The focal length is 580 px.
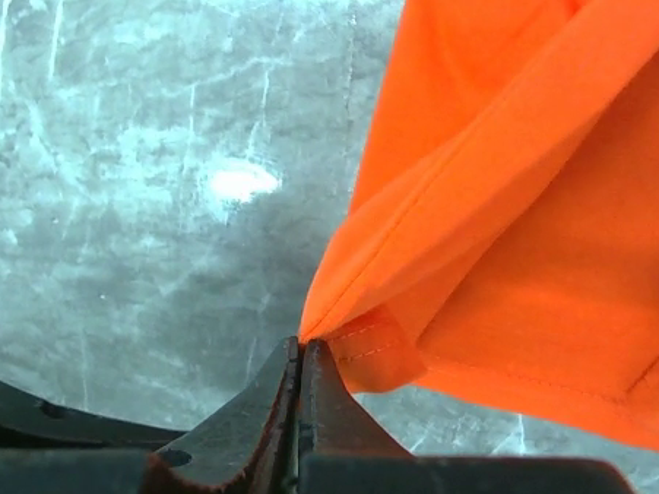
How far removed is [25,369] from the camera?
1.085 feet

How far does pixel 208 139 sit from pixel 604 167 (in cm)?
15.2

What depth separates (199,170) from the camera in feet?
0.82

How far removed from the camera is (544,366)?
21.2 centimetres

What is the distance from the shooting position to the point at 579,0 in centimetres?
17.3

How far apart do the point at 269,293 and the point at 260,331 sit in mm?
20

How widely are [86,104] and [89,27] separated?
0.03 metres

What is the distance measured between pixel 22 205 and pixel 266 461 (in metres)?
0.27

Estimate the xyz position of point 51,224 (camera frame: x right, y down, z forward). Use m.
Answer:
(-0.140, -0.011, 0.289)

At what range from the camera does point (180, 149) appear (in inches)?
9.85

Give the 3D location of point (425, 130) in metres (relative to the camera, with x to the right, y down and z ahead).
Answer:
(0.033, -0.039, 0.198)

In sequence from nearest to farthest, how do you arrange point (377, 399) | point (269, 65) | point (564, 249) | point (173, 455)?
point (173, 455)
point (564, 249)
point (269, 65)
point (377, 399)

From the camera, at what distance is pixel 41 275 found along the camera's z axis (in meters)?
0.30

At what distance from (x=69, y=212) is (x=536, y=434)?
9.39 inches

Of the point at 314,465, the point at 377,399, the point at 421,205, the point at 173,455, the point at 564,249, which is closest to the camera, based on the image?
the point at 314,465

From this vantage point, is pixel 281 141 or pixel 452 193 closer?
pixel 452 193

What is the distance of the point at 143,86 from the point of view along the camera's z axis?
0.811ft

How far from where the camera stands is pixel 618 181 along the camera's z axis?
181 mm

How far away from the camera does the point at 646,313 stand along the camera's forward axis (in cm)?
19.4

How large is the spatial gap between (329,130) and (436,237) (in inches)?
3.48

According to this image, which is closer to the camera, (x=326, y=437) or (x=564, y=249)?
(x=326, y=437)

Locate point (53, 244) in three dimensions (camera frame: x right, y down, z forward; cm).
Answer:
(-14.2, -0.1, 29.3)

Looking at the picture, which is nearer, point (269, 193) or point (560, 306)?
point (560, 306)
